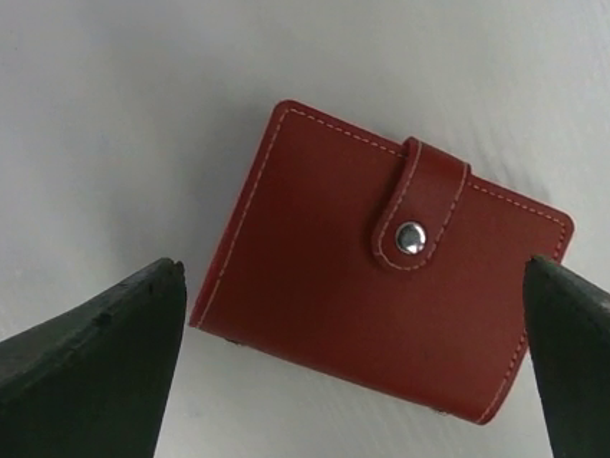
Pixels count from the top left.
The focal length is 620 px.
<question>Hey, which is nearer the camera, the spot at <536, 435> or the spot at <369, 155>?
A. the spot at <536, 435>
B. the spot at <369, 155></question>
<answer>B.</answer>
<question>The spot at <369, 155> to the spot at <570, 88>, how far?
A. 0.127m
B. 0.080m
C. 0.050m</question>
<answer>B.</answer>
<question>What distance is the spot at <570, 88> from the camera at?
A. 0.204m
B. 0.140m
C. 0.299m</question>
<answer>A.</answer>
<question>Give me the depth of the spot at <211, 39>.
A. 0.193m
B. 0.092m</question>
<answer>A.</answer>
<question>If I'm looking through this camera, how far away is the spot at <540, 25>?
A. 0.332m
B. 0.200m</question>
<answer>B.</answer>
<question>Looking at this photo, what's the depth of the spot at <236, 457>?
A. 0.336m
B. 0.143m
C. 0.093m
D. 0.219m</question>
<answer>D.</answer>
